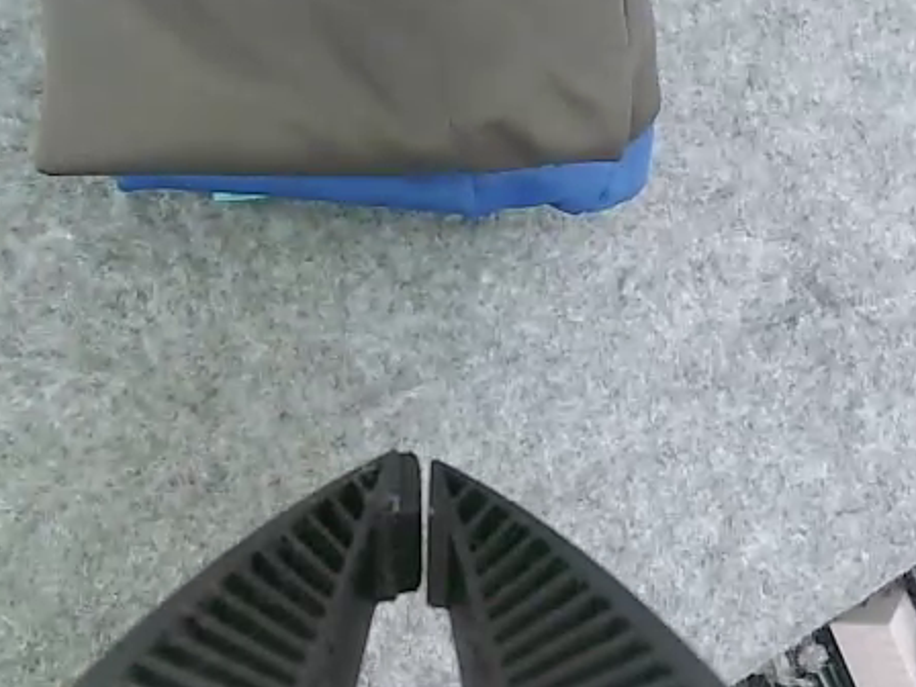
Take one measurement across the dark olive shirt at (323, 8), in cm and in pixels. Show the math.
Real span ~ 14.5 cm
Endpoints: (46, 8), (649, 8)
Apparent span = 649 - 46 = 603 px
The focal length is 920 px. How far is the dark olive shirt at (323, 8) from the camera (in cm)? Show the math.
Distance = focal length * real span / apparent span = 920 * 14.5 / 603 = 22.1 cm
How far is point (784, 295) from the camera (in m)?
0.324
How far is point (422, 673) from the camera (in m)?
0.271
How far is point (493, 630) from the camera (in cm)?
9.8
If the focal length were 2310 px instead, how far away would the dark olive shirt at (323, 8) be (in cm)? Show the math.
Distance = focal length * real span / apparent span = 2310 * 14.5 / 603 = 55.5 cm
